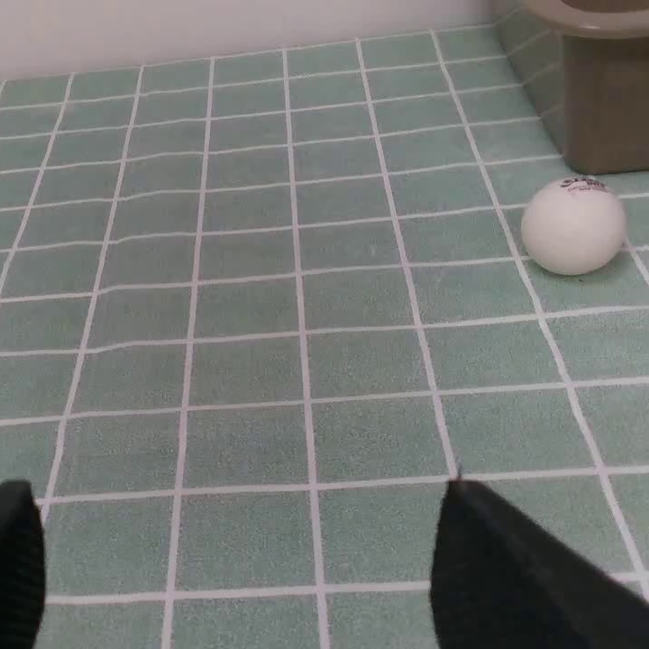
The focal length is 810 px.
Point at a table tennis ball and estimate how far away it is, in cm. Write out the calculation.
Location: (572, 217)
Edge pixels: (573, 178), (573, 274)
Apparent size = 274 - 178 = 96 px
Physical size ≈ 3.9 cm
Distance from the camera = focal length · physical size / apparent size = 810 · 3.9 / 96 = 32.9 cm
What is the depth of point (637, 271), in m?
0.345
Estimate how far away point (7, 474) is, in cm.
30.7
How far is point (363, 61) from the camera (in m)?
0.521
